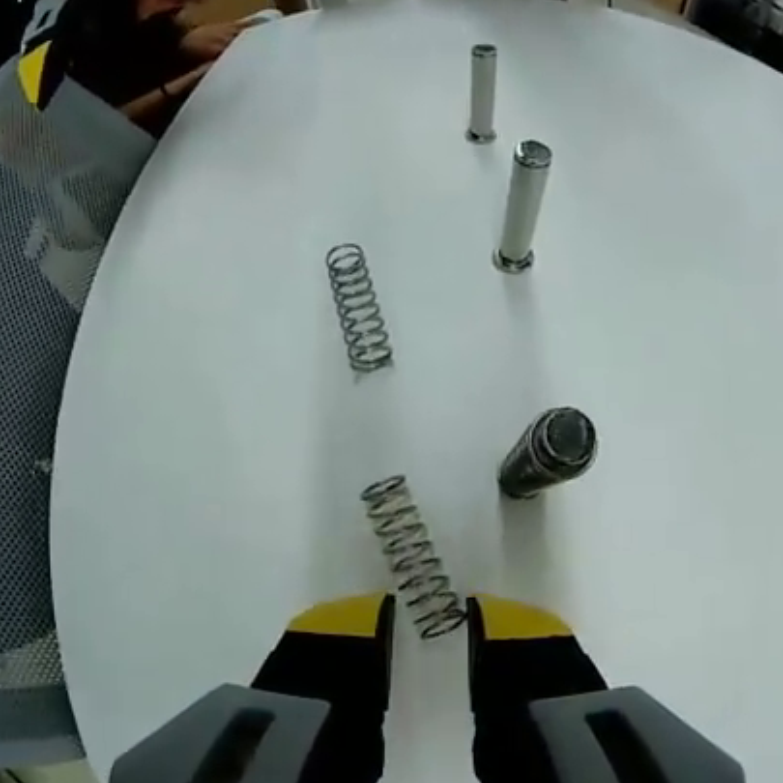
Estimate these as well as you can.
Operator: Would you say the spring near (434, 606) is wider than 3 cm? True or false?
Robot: false
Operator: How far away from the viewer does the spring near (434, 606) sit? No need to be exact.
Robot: about 12 cm
